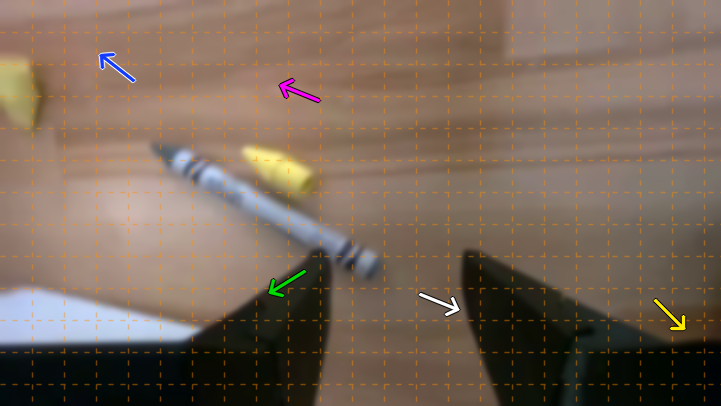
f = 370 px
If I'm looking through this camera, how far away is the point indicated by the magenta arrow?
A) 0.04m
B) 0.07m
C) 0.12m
C)

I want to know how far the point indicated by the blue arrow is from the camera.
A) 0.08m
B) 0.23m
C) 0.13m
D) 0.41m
C)

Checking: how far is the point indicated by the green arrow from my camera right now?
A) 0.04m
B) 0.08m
B)

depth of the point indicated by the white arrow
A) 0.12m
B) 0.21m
A)

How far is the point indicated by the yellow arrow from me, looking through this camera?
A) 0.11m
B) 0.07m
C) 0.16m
A)

